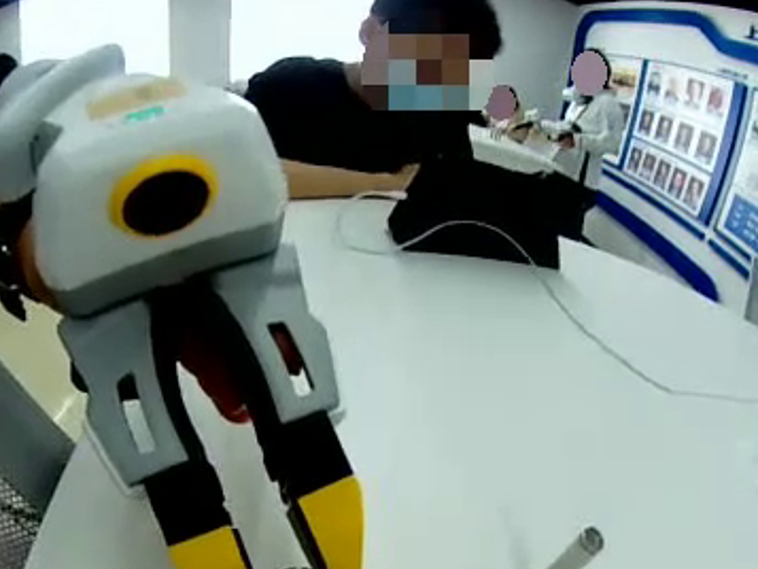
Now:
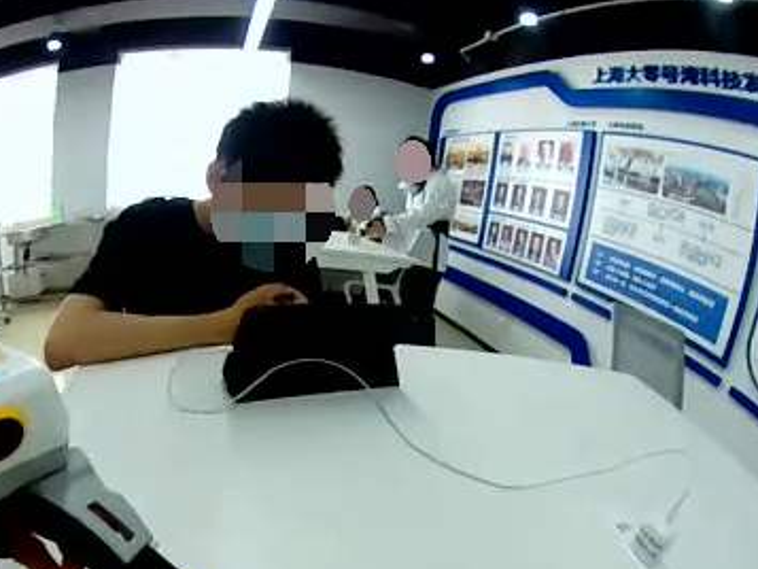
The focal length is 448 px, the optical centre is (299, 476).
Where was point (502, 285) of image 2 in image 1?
[639, 213]
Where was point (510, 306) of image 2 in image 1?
[646, 236]
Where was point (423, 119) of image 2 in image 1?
[567, 33]
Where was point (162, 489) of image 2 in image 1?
[334, 314]
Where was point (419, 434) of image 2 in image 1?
[583, 316]
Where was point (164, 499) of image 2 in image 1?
[336, 323]
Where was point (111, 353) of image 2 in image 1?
hidden
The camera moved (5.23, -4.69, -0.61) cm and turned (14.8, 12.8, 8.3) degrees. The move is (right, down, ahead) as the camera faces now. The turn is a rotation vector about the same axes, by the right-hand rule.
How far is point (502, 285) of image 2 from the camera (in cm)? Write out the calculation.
Match in image 1: (639, 213)
Lens distortion: too large to triangulate
Estimated depth ≈ 297.4 cm
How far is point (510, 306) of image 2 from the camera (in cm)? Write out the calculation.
Match in image 1: (646, 236)
Lens distortion: too large to triangulate
Estimated depth ≈ 291.7 cm
